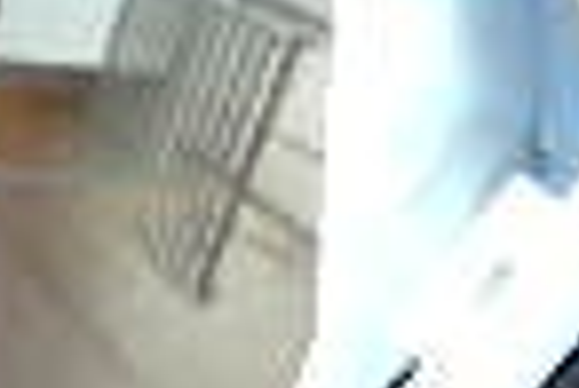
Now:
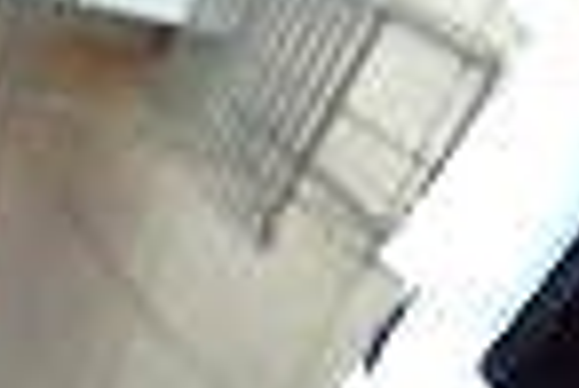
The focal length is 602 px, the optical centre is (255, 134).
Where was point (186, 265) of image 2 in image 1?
[148, 312]
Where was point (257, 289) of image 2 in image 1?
[216, 328]
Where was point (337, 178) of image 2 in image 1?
[273, 202]
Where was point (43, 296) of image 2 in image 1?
[18, 355]
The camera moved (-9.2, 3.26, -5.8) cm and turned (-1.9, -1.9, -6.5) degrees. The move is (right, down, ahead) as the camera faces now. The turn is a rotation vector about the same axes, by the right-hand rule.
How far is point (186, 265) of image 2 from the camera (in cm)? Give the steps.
Match in image 1: (148, 312)
Lens distortion: small
Corrected for the turn = (148, 312) rotated by (1.9, 1.9, 6.5) degrees = (151, 278)
Disparity in x = 151 - 186 = -35 px
Pixels from centre = 151 - 255 = -104 px
Depth = (focal length * move right - pixels from centre * move ahead) / disparity = (602 * (-9.2) - (-104) * (-5.8)) / (-35) = (-5538.4 - 603.2) / (-35) = -6141.6 / (-35) = 175.5 cm
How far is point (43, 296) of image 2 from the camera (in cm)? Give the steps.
Match in image 1: (18, 355)
Lens distortion: too large to triangulate
Depth ~ 231.8 cm
